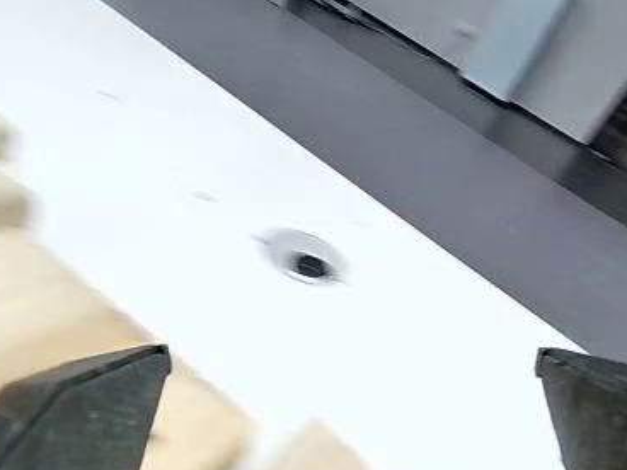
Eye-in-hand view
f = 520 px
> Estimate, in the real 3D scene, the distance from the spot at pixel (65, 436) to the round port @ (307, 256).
They're about 29.3cm apart.
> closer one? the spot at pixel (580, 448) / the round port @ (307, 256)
The spot at pixel (580, 448), I think.
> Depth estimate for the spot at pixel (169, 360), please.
Approximately 10.1cm.
